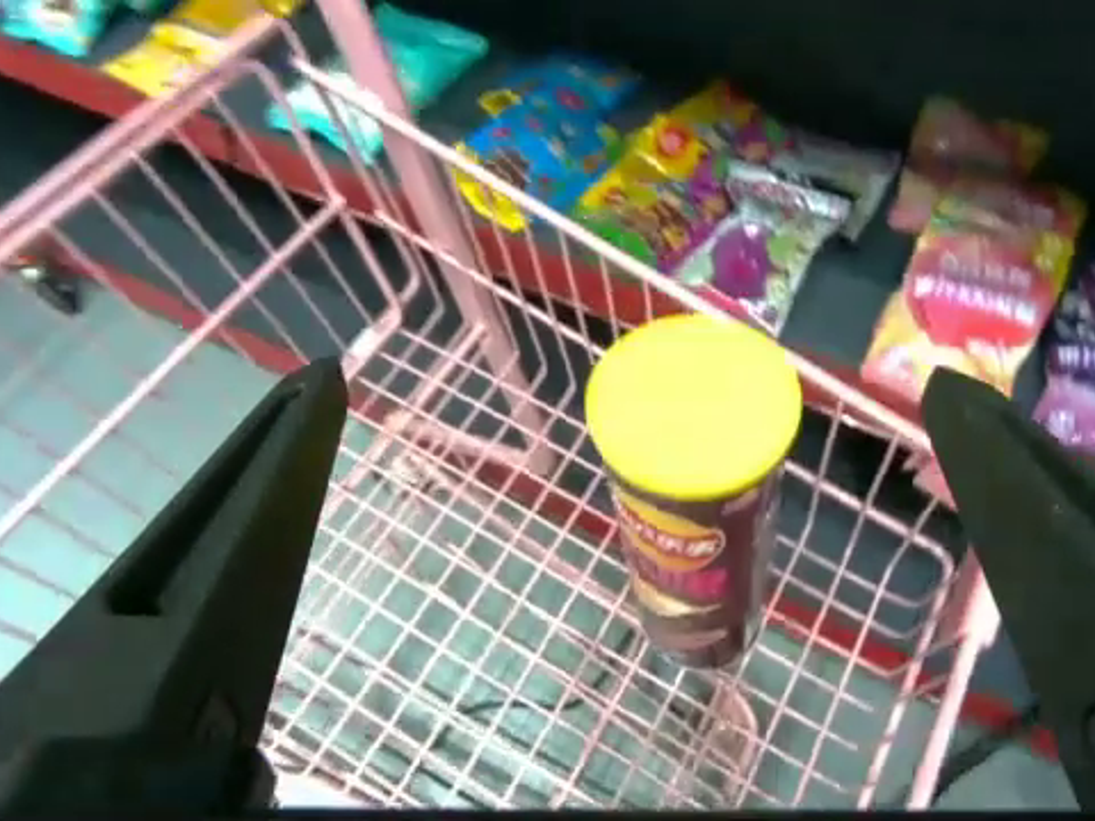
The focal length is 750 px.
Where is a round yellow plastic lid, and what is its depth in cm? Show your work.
Pixel: (692, 395)
Edges: (587, 385), (797, 430)
Span in the image = sqrt((797 - 587)^2 + (430 - 385)^2) = 215 px
Real span ≈ 6.7 cm
Depth = focal length * real span / span in the image = 750 * 6.7 / 215 = 23.4 cm
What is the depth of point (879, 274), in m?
0.642
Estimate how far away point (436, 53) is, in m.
0.761
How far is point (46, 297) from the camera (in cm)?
129.3
